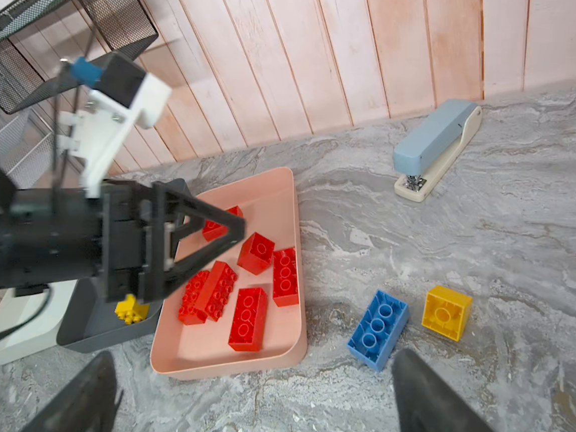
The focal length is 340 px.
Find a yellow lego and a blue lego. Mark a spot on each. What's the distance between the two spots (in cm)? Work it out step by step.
Yellow lego: pixel (448, 304), depth ≈ 30.6 cm
Blue lego: pixel (372, 344), depth ≈ 32.6 cm
Offset across the image ≈ 7.7 cm
Depth offset = 32.6 − 30.6 = 2.0 cm
Straight-line distance = √(offset across the image² + depth offset²) = √(7.7² + 2.0²) = 8.0 cm
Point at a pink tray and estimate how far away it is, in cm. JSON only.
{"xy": [191, 352], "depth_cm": 41.4}
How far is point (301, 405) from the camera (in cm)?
32.6
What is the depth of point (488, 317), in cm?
30.9
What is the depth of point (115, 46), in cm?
65.7
